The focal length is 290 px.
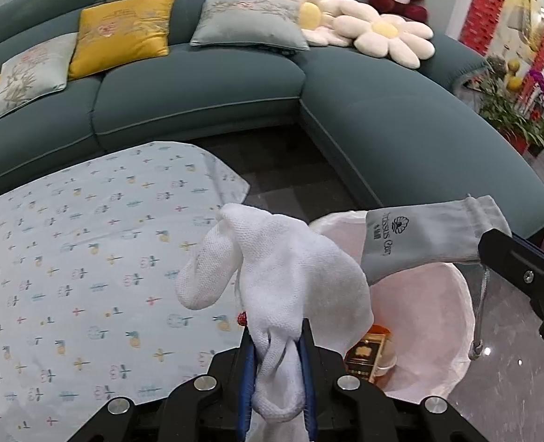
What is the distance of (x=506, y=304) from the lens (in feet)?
2.690

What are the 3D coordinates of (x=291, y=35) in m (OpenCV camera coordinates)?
(0.068, -0.695, 0.909)

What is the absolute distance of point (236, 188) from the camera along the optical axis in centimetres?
57.8

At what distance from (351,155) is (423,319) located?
46.7 cm

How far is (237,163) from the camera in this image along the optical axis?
1128 mm

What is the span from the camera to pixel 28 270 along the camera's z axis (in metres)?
0.287

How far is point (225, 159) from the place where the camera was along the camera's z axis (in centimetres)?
113.8

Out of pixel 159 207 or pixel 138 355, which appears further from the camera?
pixel 159 207

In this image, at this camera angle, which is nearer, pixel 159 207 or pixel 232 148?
pixel 159 207

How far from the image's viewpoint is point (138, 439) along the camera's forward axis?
5.6 centimetres

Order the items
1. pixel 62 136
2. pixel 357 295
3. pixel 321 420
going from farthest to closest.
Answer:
pixel 62 136 > pixel 357 295 > pixel 321 420

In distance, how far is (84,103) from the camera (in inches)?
28.02

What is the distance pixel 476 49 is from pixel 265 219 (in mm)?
2083

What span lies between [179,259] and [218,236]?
0.221m

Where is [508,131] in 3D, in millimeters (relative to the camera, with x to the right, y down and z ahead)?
(1401, -594, 1230)

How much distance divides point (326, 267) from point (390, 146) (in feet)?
1.978

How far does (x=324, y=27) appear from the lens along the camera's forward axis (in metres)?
1.166

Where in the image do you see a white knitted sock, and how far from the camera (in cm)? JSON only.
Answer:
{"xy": [285, 277], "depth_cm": 10.8}
